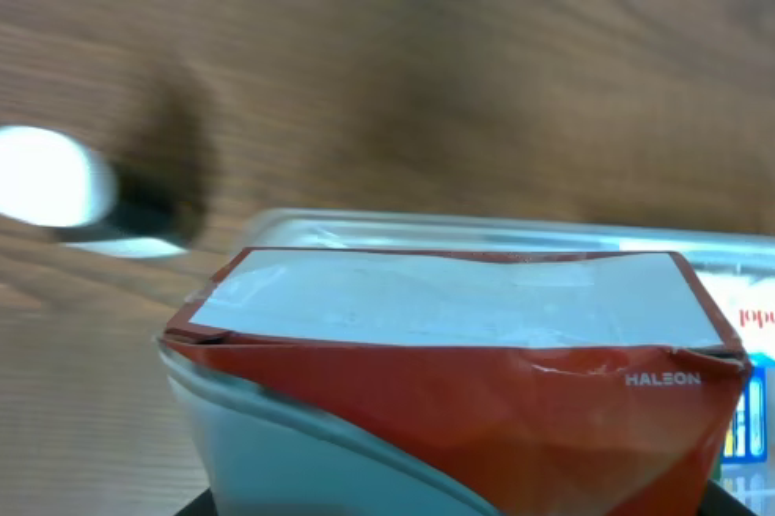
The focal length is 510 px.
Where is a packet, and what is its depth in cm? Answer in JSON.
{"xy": [459, 406], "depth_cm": 5.8}
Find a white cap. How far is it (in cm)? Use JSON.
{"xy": [40, 180], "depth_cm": 15.9}
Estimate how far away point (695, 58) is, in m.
0.348
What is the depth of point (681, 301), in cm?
7.0
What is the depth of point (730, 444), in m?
0.301
